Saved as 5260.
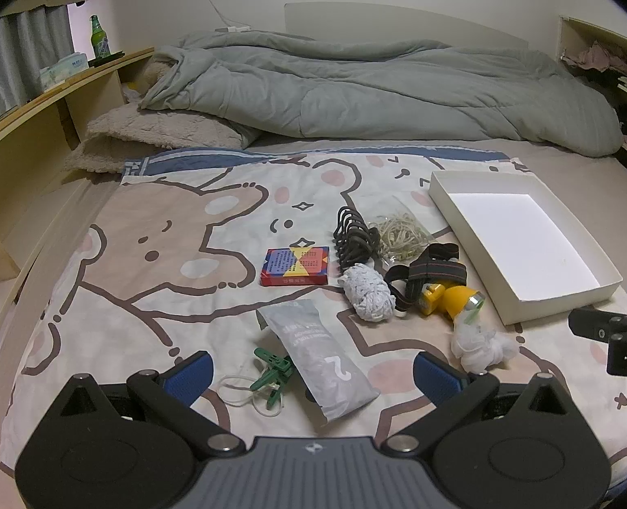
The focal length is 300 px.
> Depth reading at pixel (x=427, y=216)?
Close to 19.7 in.
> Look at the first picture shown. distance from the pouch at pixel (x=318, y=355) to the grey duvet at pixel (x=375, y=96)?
They're about 28.3 in apart.
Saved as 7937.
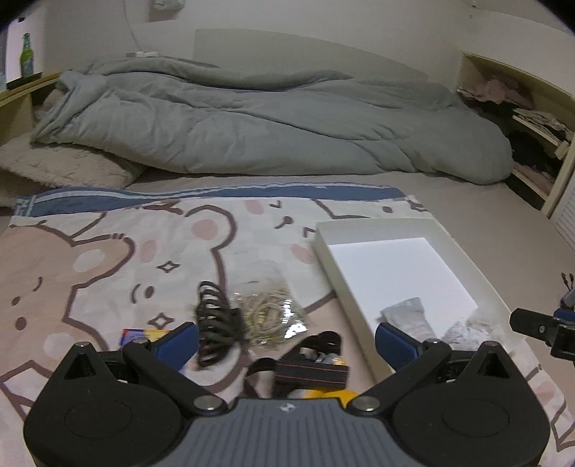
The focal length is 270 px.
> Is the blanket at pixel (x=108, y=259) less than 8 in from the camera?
No.
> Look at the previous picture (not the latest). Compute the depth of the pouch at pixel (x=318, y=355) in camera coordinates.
Its depth is about 10.7 in.
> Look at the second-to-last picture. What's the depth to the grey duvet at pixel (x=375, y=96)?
29.0 in or so.
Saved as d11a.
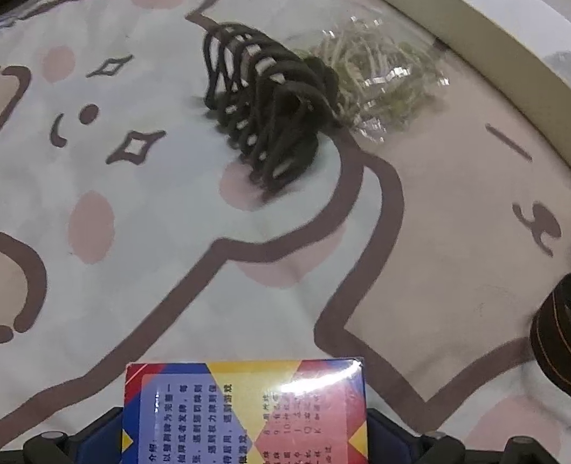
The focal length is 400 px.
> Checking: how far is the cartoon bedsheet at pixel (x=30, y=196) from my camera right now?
The depth is 8.0 in.
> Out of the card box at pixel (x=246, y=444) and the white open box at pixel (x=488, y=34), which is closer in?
Closer: the card box
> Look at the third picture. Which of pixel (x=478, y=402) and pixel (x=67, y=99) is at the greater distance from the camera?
It's pixel (x=67, y=99).
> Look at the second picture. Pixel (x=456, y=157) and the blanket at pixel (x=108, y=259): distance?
About 42.7 in.
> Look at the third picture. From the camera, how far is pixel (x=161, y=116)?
Maybe 9.2 in.
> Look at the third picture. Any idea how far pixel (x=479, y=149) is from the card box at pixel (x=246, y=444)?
It's about 8.1 in.
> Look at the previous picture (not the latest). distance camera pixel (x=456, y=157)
The camera is 31.3 in from pixel (x=456, y=157).
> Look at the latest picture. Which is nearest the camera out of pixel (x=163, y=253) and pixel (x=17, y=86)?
Pixel (x=163, y=253) is closer.
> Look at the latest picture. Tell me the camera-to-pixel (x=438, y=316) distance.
Its depth is about 6.4 in.
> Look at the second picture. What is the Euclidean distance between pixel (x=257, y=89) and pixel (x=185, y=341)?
About 36.0 in.
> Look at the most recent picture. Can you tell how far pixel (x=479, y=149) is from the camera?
8.7 in, roughly.
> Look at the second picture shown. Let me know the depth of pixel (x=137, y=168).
About 22.5 in.
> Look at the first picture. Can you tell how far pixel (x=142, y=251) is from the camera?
Maybe 17.4 in.
